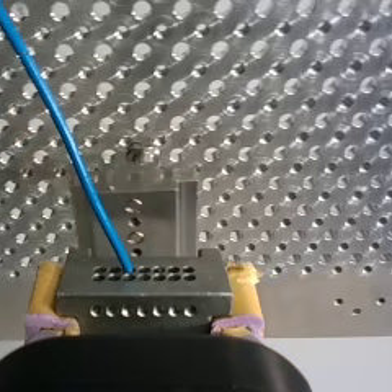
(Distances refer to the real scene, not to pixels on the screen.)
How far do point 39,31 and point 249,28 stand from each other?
104mm

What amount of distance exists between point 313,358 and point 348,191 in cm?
15.2

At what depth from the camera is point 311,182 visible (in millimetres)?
307

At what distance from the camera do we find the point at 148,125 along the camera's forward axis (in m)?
0.274

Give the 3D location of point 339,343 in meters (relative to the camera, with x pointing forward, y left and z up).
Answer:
(0.386, -0.107, -0.112)

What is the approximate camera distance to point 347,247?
1.106 ft

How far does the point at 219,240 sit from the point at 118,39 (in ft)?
0.467

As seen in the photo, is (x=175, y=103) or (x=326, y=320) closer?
(x=175, y=103)

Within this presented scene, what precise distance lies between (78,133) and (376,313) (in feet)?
0.819

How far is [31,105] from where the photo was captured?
0.262 metres

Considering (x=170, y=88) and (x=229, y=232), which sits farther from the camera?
(x=229, y=232)

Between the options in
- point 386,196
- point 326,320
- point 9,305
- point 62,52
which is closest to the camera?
point 62,52

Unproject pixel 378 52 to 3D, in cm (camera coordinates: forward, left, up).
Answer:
(26.7, -9.2, 7.3)

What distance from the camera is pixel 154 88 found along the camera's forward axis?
0.264m

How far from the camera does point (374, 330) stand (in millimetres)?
382

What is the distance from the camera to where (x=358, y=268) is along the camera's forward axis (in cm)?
34.8

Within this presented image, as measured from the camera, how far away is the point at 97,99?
0.865 feet
